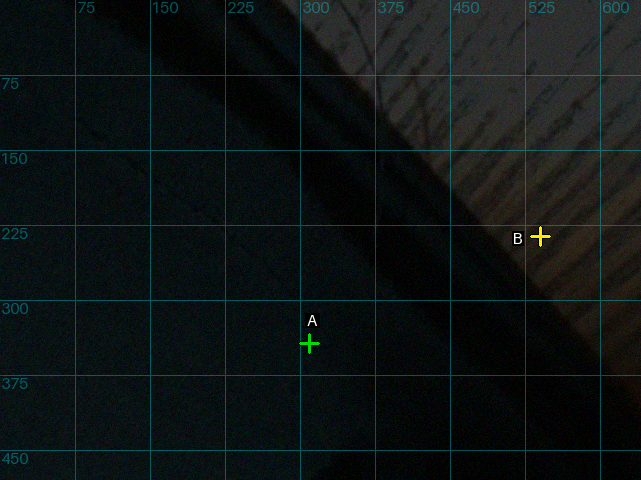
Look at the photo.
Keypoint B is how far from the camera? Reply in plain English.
Seen from the camera, keypoint B lies at a depth of 2.9in.
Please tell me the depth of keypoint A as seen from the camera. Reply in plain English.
From where the picture was taken, keypoint A is about 3.5in away.
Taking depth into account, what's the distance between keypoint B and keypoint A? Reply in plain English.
The distance separating keypoint B and keypoint A is roughly 1.2in.
